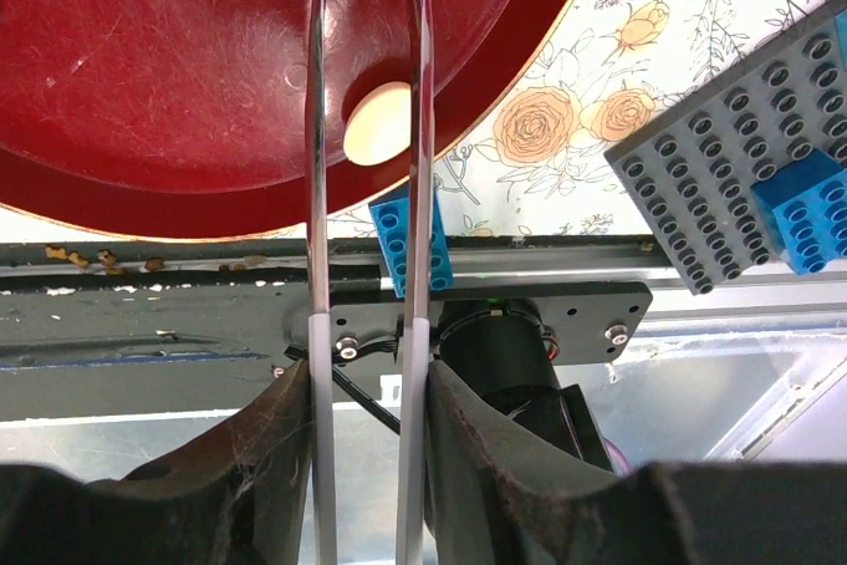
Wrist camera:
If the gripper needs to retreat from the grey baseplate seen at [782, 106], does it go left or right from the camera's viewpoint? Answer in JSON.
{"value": "left"}

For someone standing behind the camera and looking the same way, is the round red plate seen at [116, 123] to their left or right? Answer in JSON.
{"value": "left"}

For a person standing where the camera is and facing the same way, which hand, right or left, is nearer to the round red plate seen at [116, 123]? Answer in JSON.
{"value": "left"}

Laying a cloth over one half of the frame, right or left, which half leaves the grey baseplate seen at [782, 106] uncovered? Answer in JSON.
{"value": "left"}

